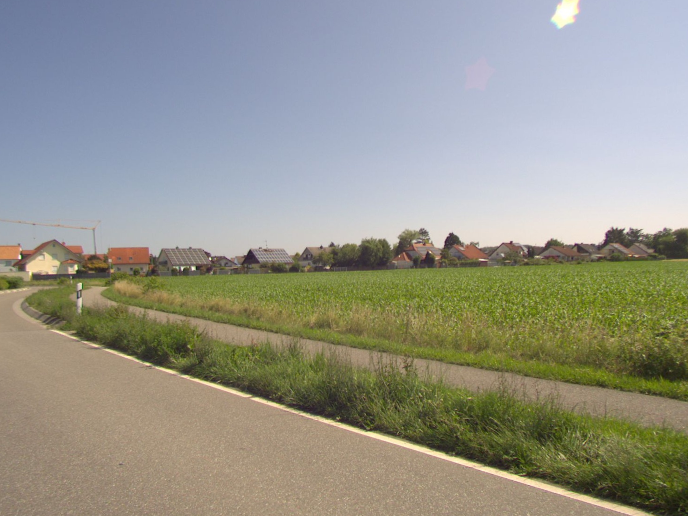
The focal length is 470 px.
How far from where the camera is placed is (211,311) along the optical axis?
15925 millimetres

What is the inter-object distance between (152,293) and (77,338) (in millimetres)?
11232

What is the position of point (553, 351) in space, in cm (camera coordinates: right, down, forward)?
(372, 161, 834)

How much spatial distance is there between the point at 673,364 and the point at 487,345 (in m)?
3.04

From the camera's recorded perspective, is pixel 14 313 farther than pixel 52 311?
Yes

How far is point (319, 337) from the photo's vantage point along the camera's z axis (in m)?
10.9

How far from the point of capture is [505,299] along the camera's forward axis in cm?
2151

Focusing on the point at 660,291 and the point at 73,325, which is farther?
the point at 660,291

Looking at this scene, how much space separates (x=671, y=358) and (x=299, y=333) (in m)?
7.52

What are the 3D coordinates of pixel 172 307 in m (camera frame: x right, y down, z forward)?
(-6.54, 1.81, 17.65)

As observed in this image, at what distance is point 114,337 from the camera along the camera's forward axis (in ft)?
31.5

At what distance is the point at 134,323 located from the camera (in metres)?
9.38

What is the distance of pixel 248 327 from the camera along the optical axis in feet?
42.8

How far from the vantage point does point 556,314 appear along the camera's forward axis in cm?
1698

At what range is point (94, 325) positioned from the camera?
33.4 feet

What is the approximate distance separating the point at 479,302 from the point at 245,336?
1211 cm

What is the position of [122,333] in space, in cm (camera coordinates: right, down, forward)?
(-457, 150, 949)

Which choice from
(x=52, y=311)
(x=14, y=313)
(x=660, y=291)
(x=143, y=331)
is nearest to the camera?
(x=143, y=331)

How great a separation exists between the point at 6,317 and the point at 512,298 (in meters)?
20.2

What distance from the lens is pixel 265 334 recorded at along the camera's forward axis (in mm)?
11676

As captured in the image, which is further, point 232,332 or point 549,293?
point 549,293

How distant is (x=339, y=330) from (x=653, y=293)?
62.1 feet

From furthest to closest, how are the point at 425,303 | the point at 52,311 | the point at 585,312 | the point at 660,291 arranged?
the point at 660,291, the point at 425,303, the point at 585,312, the point at 52,311
